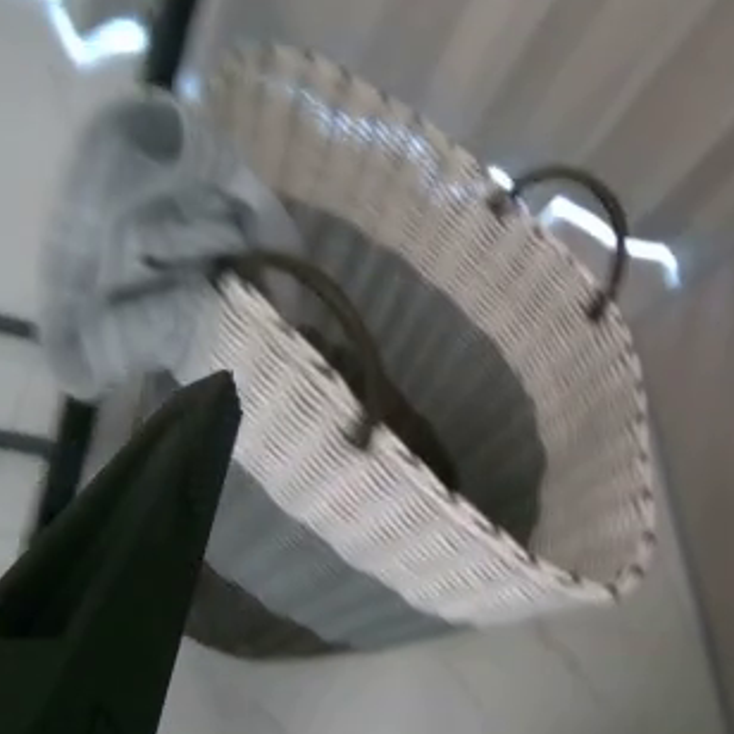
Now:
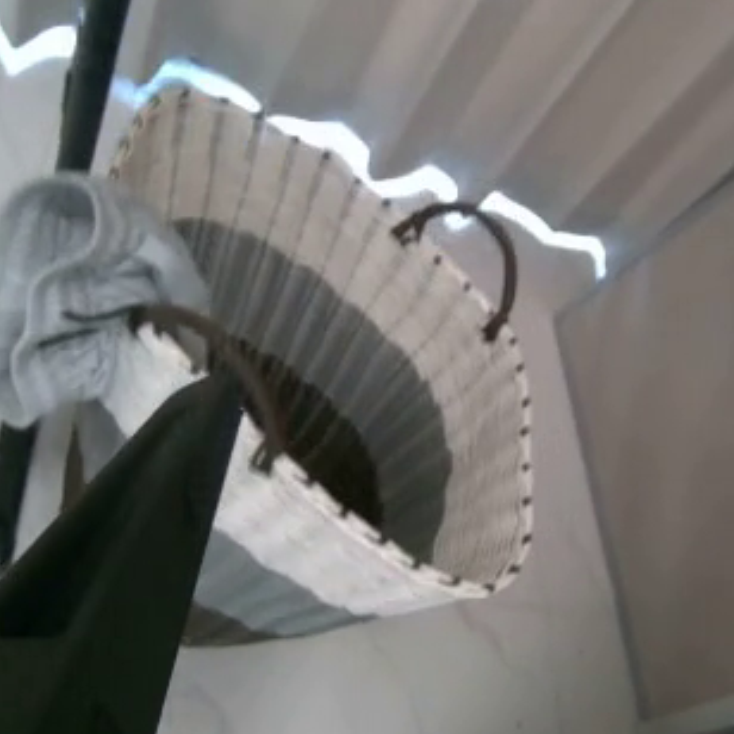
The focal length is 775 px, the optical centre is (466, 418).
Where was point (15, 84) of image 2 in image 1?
[81, 77]
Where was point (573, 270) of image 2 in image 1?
[643, 280]
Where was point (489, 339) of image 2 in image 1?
[593, 319]
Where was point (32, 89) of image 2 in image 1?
[98, 82]
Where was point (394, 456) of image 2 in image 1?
[476, 453]
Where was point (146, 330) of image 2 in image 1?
[230, 282]
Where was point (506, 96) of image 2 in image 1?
[580, 93]
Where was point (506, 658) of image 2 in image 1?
[586, 685]
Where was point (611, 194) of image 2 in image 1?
[684, 198]
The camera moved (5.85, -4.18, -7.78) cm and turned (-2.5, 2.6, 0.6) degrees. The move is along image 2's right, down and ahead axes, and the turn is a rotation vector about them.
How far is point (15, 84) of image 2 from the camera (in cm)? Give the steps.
Same point in image 1: (81, 77)
Lens distortion: small
Without the rotation = (81, 77) rotated by (2.5, -2.6, -0.6) degrees = (24, 31)
Disparity in y = 31 - 84 = -53 px
Pixels from centre = 31 - 418 = -387 px
Depth = (focal length * move down - pixels from centre * move ahead) / disparity = (775 * (-4.18) - (-387) * (-7.78)) / (-53) = (-3239.5 - 3010.86) / (-53) = -6250.36 / (-53) = 117.9 cm
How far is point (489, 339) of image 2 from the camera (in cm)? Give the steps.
Same point in image 1: (593, 319)
Lens distortion: small
Without the rotation = (593, 319) rotated by (2.5, -2.6, -0.6) degrees = (557, 284)
Disparity in x = 557 - 489 = 68 px
Pixels from centre = 557 - 466 = 91 px
Depth = (focal length * move right - pixels from centre * move ahead) / disparity = (775 * 5.85 - 91 * (-7.78)) / 68 = (4533.75 - (-707.98)) / 68 = 5241.73 / 68 = 77.1 cm
